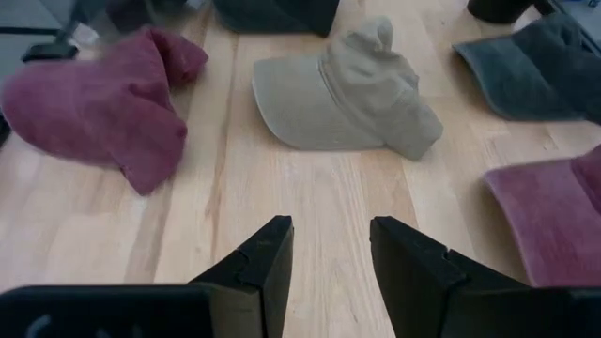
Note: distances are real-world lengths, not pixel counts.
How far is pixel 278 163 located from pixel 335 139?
0.066 metres

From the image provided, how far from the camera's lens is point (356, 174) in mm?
314

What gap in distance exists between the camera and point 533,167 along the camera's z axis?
0.296 m

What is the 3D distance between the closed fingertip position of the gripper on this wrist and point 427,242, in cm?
3.7

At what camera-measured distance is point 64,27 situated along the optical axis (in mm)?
422

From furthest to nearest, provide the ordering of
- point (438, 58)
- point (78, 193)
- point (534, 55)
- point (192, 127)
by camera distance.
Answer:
point (438, 58) > point (534, 55) > point (192, 127) > point (78, 193)

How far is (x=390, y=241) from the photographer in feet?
0.282

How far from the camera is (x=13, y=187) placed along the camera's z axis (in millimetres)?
290

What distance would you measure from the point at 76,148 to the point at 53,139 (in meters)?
0.026

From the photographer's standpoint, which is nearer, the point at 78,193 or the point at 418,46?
the point at 78,193

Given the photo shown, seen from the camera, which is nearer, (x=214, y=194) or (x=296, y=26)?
(x=214, y=194)

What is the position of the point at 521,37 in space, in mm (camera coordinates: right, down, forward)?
(280, -171, 385)

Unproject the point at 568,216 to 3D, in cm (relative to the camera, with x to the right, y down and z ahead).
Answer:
(21.9, 3.7, 24.8)

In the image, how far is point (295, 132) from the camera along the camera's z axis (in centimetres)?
32.1

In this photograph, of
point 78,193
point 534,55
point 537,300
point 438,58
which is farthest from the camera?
point 438,58

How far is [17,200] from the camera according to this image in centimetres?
28.2

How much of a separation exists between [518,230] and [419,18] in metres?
0.370

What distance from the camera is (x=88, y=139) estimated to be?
29.0cm

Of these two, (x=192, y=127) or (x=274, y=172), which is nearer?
(x=274, y=172)

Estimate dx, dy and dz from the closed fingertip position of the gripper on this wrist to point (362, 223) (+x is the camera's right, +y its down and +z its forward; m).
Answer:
(0.045, 0.031, 0.175)

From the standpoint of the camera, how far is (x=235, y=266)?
0.217 feet

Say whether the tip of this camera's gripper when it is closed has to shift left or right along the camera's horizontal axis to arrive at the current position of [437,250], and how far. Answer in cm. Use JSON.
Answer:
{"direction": "right", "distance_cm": 2.3}

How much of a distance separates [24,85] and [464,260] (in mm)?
403

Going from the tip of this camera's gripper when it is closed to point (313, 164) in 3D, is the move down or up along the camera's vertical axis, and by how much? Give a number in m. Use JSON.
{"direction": "up", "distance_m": 0.025}

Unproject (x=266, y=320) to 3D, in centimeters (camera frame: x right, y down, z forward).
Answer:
(-0.8, 3.1, 6.4)

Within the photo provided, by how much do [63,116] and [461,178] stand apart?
1.320 feet

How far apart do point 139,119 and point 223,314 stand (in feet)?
0.901
